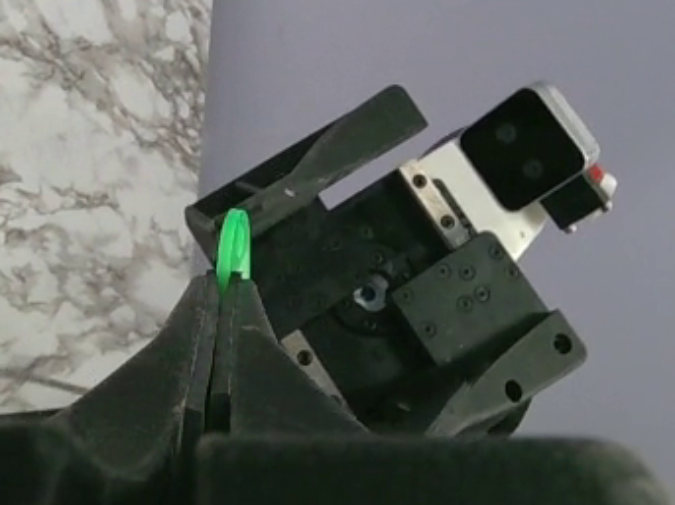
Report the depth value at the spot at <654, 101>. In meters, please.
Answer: approximately 0.810m
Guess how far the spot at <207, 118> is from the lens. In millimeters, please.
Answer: approximately 996mm
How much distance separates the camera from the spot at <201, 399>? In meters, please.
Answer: approximately 0.089m
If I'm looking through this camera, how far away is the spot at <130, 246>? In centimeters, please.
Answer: approximately 81.8cm
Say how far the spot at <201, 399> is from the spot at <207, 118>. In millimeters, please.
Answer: approximately 941mm
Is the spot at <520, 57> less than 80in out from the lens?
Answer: yes
